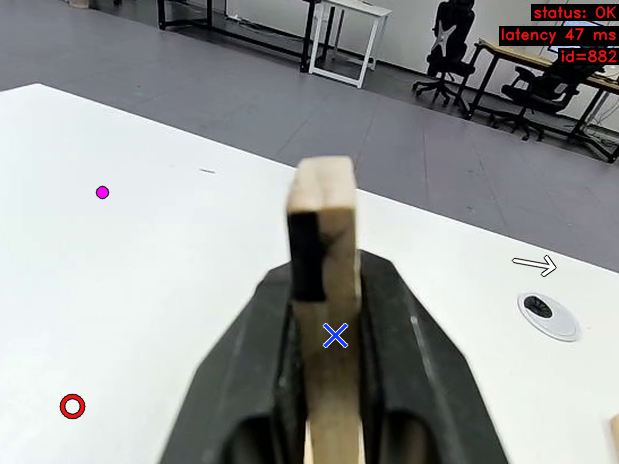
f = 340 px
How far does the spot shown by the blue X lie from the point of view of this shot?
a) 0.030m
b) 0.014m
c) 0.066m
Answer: c
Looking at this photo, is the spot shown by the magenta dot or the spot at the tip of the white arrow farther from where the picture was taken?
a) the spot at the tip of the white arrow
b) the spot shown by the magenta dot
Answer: a
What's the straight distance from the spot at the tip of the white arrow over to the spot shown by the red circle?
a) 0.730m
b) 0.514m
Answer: b
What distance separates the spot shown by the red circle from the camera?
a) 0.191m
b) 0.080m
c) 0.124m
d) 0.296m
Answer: a
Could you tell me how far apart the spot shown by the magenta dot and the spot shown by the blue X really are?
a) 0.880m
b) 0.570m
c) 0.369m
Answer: c
